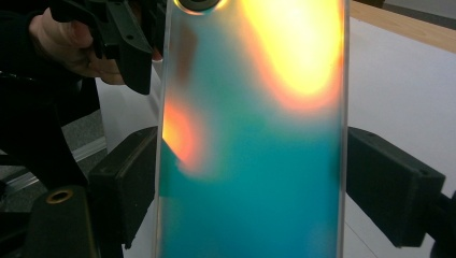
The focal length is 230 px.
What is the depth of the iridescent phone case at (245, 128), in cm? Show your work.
True size: about 6.3 cm
Opposite edges: (159, 128), (344, 129)
Size in pixels = sqrt((344 - 159)^2 + (129 - 128)^2) = 185 px
Depth = focal length * true size / size in pixels = 230 * 6.3 / 185 = 7.8 cm
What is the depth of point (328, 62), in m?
0.083
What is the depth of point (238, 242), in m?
0.079
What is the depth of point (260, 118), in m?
0.079
